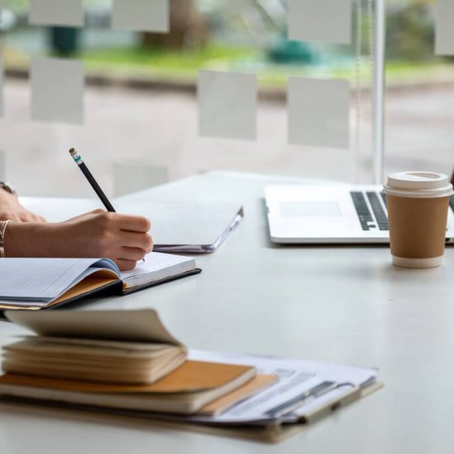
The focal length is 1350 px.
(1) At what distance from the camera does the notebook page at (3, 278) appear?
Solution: Relative to the camera, the notebook page at (3, 278) sits at a depth of 1.35 m.
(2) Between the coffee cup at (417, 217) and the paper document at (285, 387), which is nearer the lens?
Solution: When the paper document at (285, 387) and the coffee cup at (417, 217) are compared by distance to the camera, the closer is the paper document.
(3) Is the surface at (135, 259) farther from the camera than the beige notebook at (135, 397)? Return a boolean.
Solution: True
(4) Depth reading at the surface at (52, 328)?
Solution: The z-distance from the camera to the surface at (52, 328) is 1.11 m.
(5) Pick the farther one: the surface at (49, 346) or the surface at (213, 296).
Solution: Of the two, the surface at (49, 346) and the surface at (213, 296), the farther is the surface at (213, 296).
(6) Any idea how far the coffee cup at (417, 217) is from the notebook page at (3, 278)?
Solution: The segment joining the coffee cup at (417, 217) and the notebook page at (3, 278) has a length of 0.45 m.
